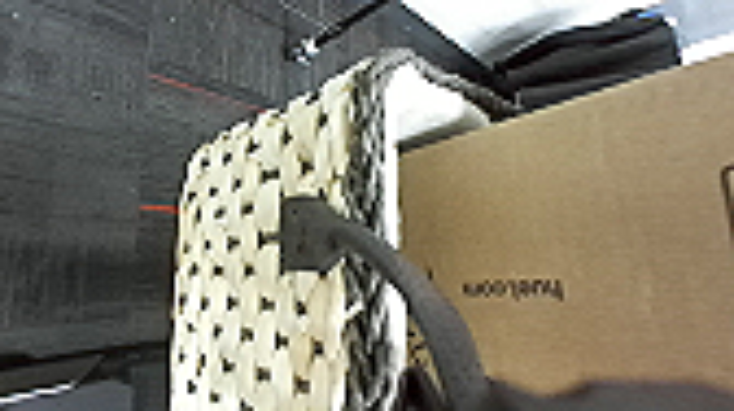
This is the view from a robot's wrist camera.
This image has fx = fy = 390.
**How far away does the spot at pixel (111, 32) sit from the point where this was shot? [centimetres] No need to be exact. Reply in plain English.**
The camera is separated from the spot at pixel (111, 32) by 65 centimetres.

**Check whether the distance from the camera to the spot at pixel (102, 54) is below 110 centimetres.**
yes

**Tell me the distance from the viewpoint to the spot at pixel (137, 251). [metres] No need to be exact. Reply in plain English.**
Looking through the camera, the spot at pixel (137, 251) is about 0.66 metres away.

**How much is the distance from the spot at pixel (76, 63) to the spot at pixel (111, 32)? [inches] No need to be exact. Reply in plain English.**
distance from the spot at pixel (76, 63) to the spot at pixel (111, 32) is roughly 3 inches

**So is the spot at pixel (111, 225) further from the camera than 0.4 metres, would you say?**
yes

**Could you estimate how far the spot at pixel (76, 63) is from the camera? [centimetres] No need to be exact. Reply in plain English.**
The spot at pixel (76, 63) sits 61 centimetres from the camera.

